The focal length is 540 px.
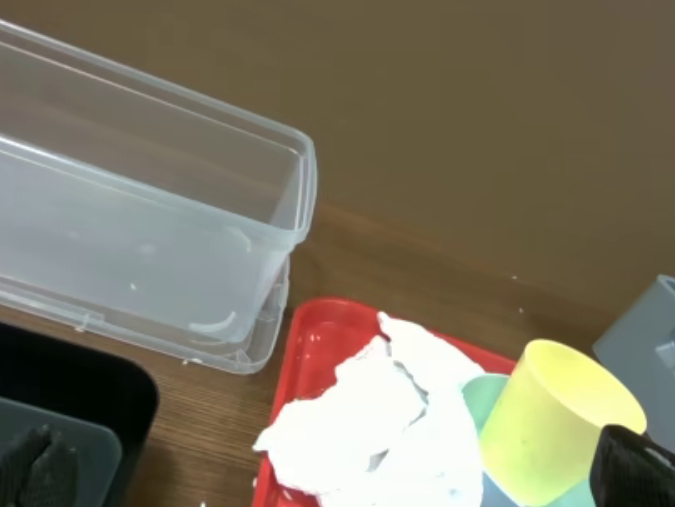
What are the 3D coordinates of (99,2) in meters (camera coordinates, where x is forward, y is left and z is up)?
(0.524, 0.232, 0.244)

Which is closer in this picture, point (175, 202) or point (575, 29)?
point (175, 202)

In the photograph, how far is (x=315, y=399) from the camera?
0.336 meters

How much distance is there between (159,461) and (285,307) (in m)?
0.173

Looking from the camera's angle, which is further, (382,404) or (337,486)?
(382,404)

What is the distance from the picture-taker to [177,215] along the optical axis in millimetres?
292

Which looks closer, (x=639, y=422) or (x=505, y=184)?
(x=639, y=422)

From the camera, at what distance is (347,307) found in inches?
17.07

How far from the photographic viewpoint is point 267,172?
468 mm

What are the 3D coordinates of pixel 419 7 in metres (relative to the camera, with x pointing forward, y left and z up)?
(0.530, -0.079, 0.240)

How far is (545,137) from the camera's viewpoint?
1.942 ft

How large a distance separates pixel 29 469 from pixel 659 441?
51.8 cm

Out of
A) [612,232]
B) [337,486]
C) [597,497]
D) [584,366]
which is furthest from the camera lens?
[612,232]

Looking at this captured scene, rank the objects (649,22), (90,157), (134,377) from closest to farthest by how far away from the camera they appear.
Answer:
(134,377)
(90,157)
(649,22)

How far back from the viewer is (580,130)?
58.9 cm

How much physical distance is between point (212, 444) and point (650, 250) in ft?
1.944

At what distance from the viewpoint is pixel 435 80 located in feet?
1.846

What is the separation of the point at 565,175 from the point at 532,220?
63mm

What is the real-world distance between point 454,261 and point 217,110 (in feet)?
1.058

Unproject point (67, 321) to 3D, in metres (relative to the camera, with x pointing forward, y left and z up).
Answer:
(0.325, 0.164, -0.041)

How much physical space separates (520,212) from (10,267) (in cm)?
51.8

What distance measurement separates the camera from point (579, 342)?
575 mm

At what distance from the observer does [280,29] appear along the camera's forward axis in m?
0.537
